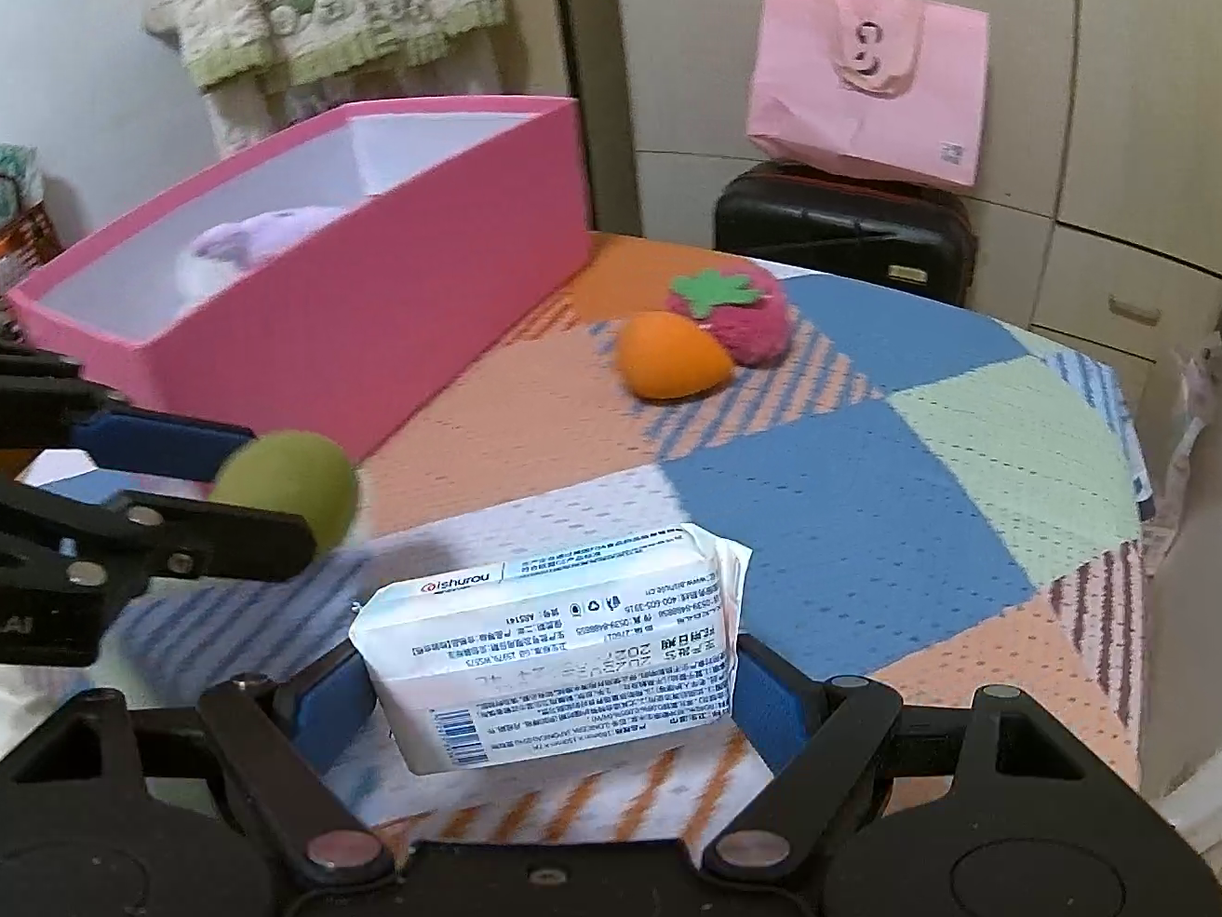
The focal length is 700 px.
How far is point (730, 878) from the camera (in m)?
0.052
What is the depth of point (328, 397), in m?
0.285
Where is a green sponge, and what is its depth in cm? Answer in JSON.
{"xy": [286, 470], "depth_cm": 17.9}
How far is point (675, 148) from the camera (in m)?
1.033
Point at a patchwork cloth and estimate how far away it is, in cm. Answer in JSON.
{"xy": [927, 474], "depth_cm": 26.5}
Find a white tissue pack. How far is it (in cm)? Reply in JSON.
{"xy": [606, 642], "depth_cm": 13.1}
